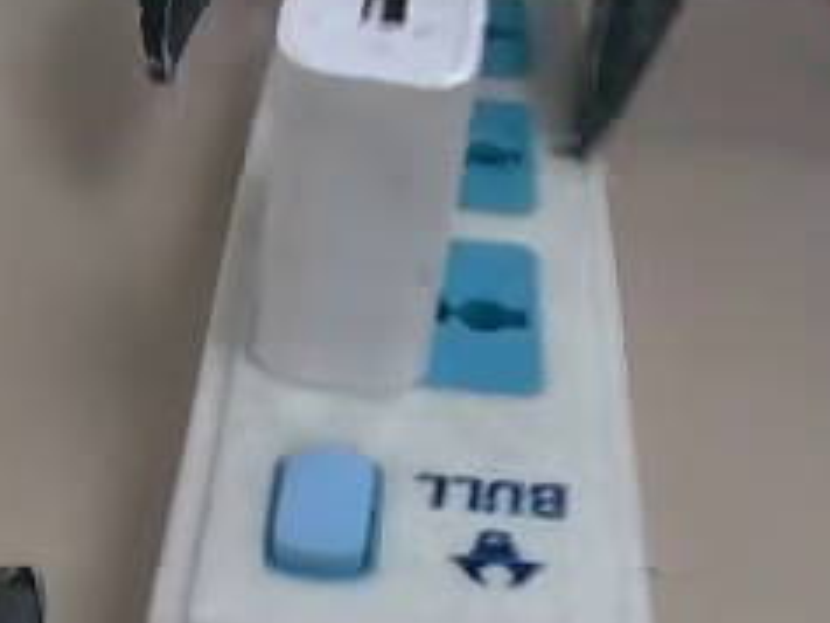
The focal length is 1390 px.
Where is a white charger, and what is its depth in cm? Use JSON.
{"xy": [376, 145], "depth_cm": 14.9}
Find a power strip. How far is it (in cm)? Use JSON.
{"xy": [411, 530], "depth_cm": 16.2}
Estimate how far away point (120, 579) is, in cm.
19.5
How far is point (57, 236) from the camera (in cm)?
24.1
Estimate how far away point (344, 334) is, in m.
0.168
